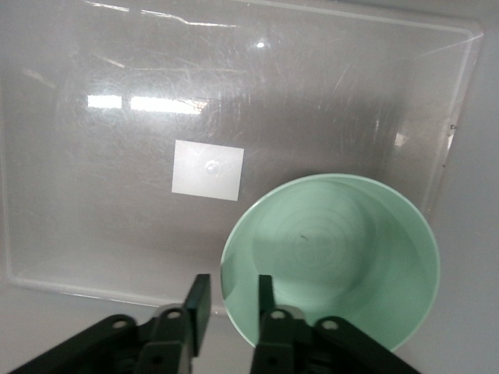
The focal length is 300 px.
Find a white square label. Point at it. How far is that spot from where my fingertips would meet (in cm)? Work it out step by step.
Where the fingertips would meet: pixel (233, 304), depth ≈ 16.4 cm
White square label: pixel (207, 169), depth ≈ 20.0 cm
Forward = object depth - fingertip depth = 20.0 - 16.4 = 3.6 cm
Right of the fingertips ≈ -1.9 cm
Down from the fingertips ≈ -7.6 cm
Distance = √(forward² + right² + down²) = √(3.6² + (-1.9)² + (-7.6)²) = 8.6 cm
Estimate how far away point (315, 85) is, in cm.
18.6
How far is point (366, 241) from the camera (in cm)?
20.5
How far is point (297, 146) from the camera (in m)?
0.195
